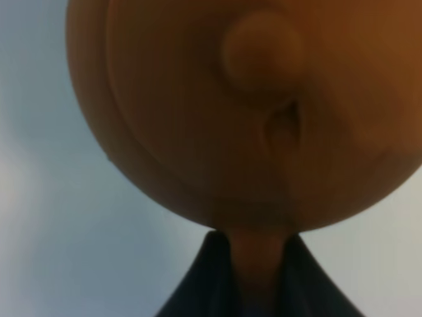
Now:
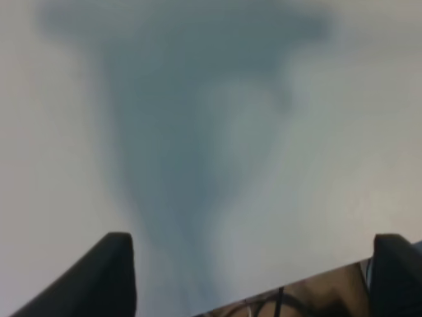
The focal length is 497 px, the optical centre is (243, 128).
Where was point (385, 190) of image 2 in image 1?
out of view
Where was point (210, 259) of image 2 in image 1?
out of view
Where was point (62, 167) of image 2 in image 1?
out of view
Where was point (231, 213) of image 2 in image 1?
out of view
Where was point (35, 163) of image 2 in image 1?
out of view
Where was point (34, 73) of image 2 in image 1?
out of view
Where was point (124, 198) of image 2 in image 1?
out of view
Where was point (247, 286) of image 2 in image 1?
out of view
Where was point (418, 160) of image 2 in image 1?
out of view
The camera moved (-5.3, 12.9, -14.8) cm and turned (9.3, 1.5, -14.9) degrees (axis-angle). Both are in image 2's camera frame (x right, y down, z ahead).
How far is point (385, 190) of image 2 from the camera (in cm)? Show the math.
In image 1: out of view, so can't triangulate
Estimated depth ≈ 34.9 cm
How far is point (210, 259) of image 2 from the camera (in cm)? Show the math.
In image 1: out of view, so can't triangulate
Estimated depth ≈ 35.9 cm
